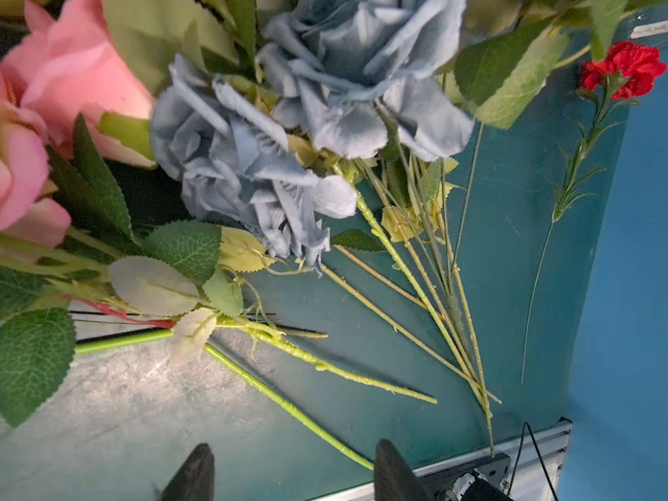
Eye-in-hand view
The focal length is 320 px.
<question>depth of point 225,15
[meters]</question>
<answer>approx. 0.132 m</answer>
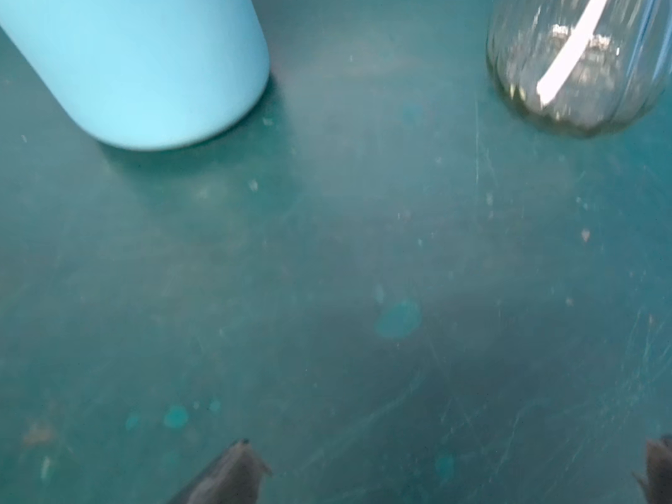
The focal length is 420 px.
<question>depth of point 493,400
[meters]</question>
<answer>approx. 0.160 m</answer>
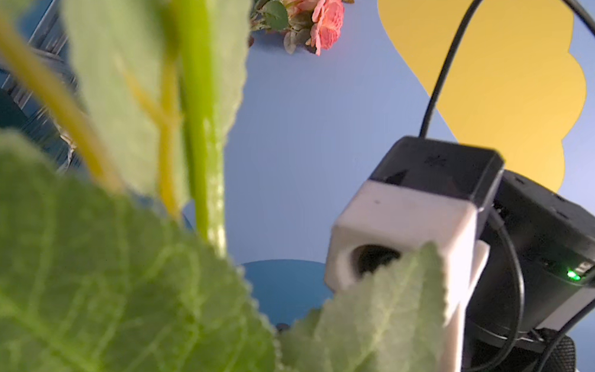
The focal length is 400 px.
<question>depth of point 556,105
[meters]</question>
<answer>approx. 0.608 m</answer>
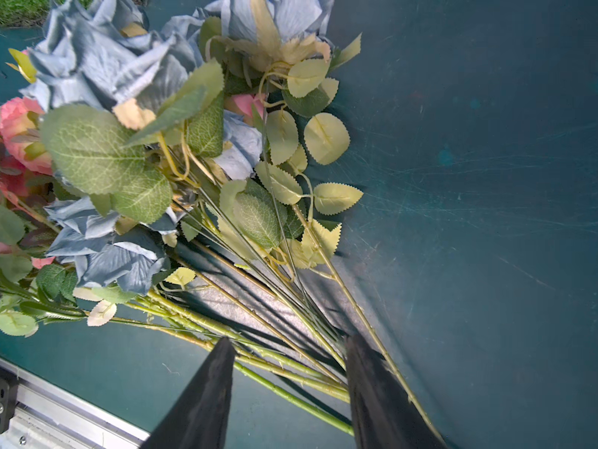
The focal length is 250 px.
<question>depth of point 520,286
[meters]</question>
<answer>approx. 0.213 m</answer>
